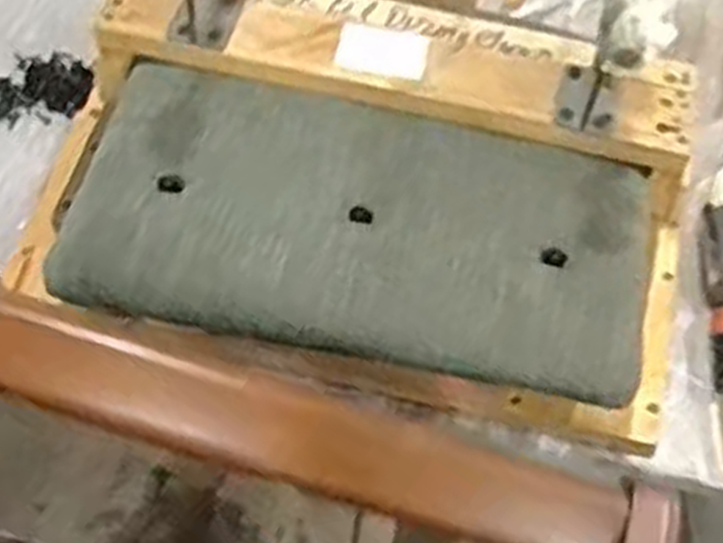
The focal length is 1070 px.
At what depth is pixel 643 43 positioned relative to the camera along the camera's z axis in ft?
2.21

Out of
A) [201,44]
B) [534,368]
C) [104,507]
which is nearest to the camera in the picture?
[534,368]

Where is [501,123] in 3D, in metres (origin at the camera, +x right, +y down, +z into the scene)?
(0.112, -0.118, 0.862)

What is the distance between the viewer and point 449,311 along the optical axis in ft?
2.51

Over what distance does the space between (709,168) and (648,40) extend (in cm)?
30.3

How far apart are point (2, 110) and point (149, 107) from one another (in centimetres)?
18.0

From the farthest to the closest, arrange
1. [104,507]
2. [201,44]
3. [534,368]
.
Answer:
[104,507] > [201,44] > [534,368]

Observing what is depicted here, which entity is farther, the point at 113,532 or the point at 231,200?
the point at 113,532

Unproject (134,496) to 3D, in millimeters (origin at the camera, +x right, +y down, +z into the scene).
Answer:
(-334, 331, 1556)

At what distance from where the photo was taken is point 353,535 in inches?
59.54

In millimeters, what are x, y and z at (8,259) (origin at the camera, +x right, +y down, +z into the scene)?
(-292, -9, 886)

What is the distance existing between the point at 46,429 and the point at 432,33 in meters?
0.88

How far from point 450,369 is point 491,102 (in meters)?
0.24

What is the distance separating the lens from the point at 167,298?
766mm

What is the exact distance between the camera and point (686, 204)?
925 millimetres

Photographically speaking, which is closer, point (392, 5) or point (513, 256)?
point (513, 256)

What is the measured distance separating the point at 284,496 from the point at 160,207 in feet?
2.81

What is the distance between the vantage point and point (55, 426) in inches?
59.06

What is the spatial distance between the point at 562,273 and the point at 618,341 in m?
0.07

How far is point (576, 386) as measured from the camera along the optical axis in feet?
2.49

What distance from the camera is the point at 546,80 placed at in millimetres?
888

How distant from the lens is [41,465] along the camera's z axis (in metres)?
1.51

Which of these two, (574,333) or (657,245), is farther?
(657,245)
